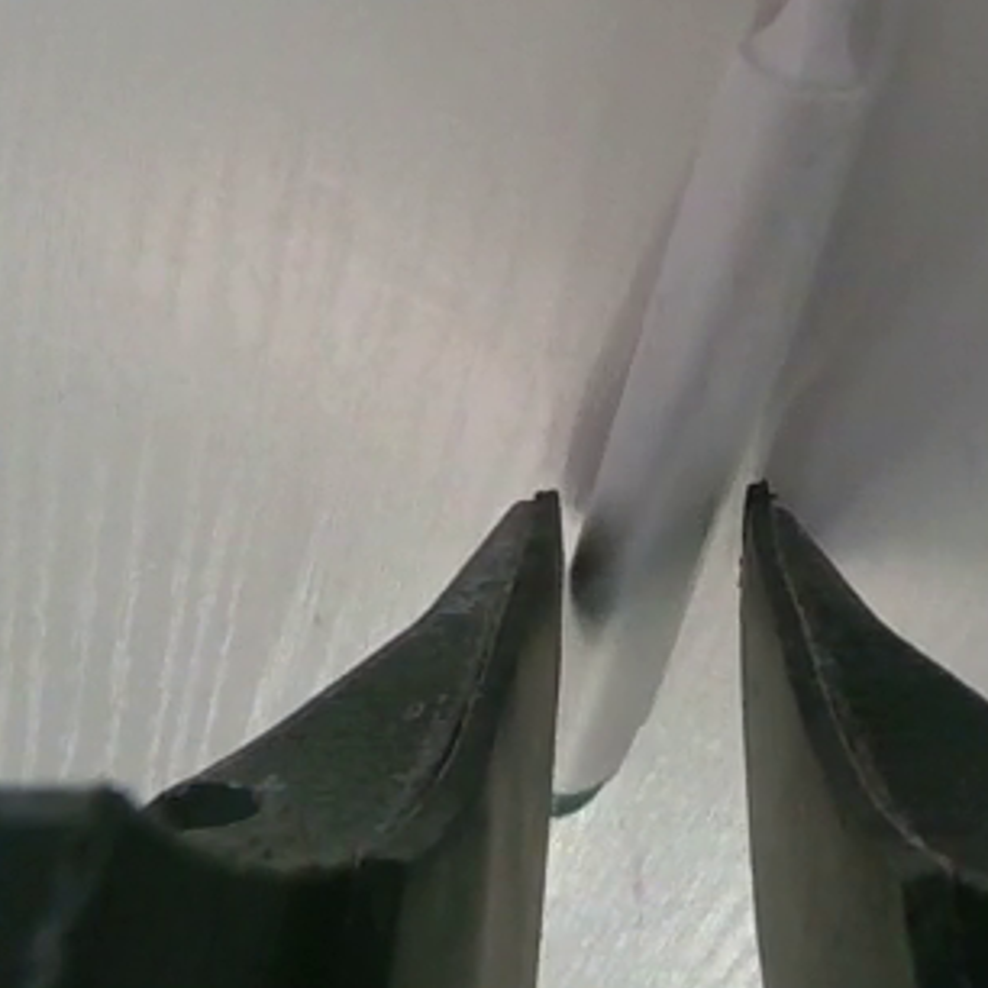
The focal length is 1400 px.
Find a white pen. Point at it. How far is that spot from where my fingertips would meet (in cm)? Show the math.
Where the fingertips would meet: at (652, 524), depth ≈ 14.9 cm
White pen: at (753, 211), depth ≈ 12.6 cm
Forward = object depth - fingertip depth = 12.6 - 14.9 = -2.3 cm
Right of the fingertips ≈ 0.9 cm
Down from the fingertips ≈ -3.1 cm
Straight-line distance = sqrt(forward^2 + right^2 + down^2) = sqrt((-2.3)^2 + 0.9^2 + (-3.1)^2) = 4.0 cm
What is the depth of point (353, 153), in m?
0.143
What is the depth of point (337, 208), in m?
0.146
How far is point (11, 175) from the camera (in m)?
0.155
